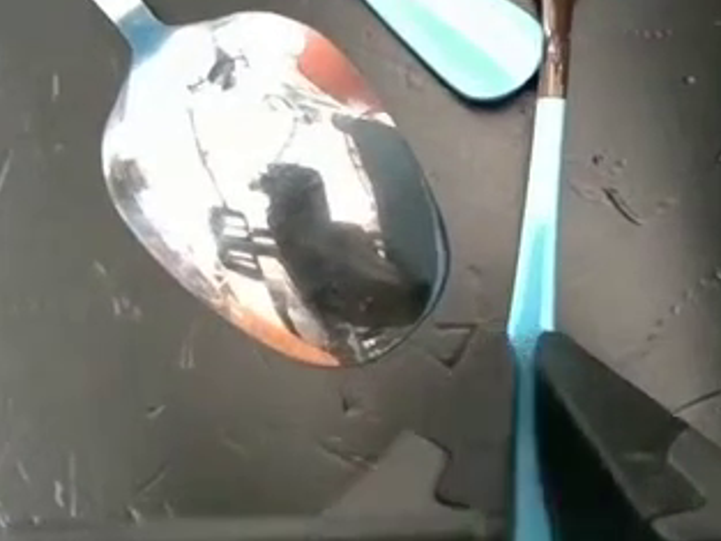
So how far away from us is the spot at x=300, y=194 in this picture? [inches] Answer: around 5 inches
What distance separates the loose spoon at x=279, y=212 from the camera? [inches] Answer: around 5 inches
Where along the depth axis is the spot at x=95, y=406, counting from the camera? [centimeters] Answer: around 12 centimeters
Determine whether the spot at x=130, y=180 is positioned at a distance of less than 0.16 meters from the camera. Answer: yes
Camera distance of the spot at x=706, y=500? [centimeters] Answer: around 6 centimeters
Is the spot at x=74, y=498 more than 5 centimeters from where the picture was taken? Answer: yes
